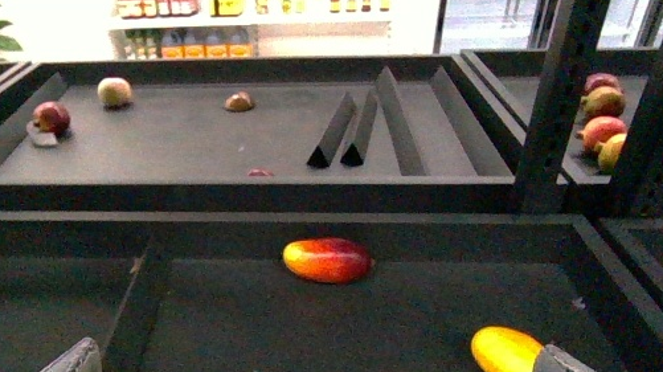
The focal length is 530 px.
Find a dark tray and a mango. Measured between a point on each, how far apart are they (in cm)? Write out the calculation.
Dark tray: at (657, 246), depth ≈ 74.9 cm
Mango: at (327, 260), depth ≈ 74.1 cm
Gap across the image ≈ 47.5 cm
Depth gap = 74.9 - 74.1 = 0.8 cm
Straight-line distance = √(gap across the image² + depth gap²) = √(47.5² + 0.8²) = 47.5 cm
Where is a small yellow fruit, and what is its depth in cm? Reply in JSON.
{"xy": [506, 352], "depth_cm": 58.2}
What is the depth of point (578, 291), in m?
0.72
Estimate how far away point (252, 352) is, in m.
0.65
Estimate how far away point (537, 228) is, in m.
0.76
